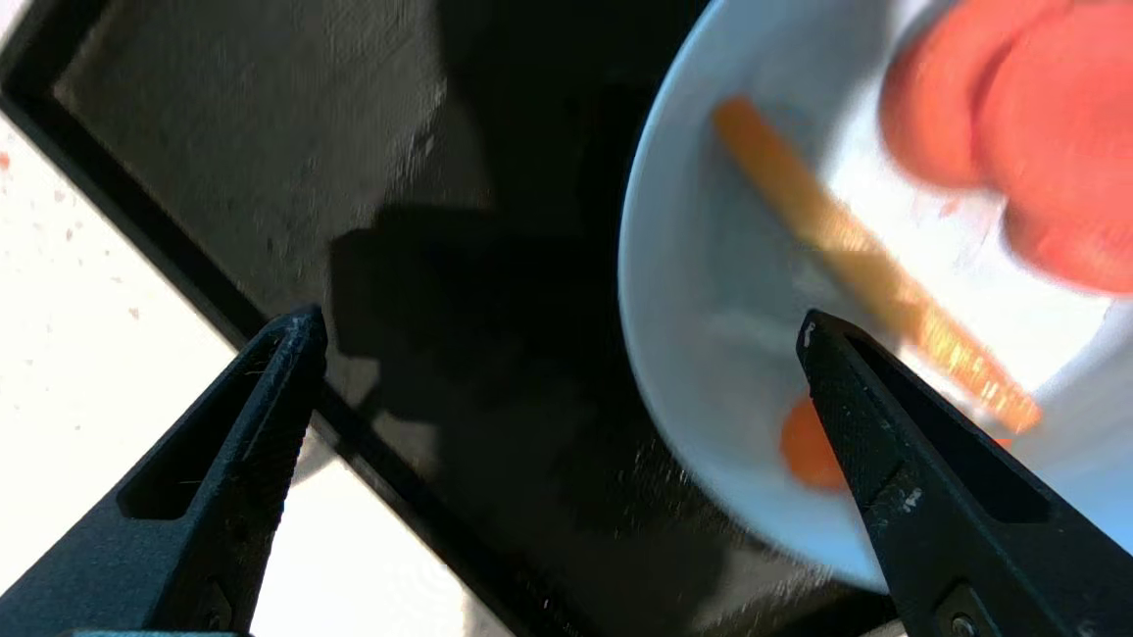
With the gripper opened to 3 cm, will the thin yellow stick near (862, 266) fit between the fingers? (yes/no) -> Yes.
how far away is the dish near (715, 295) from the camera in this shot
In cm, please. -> Around 14.4 cm.
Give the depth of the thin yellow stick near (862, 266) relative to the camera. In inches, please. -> Around 5.3 in.
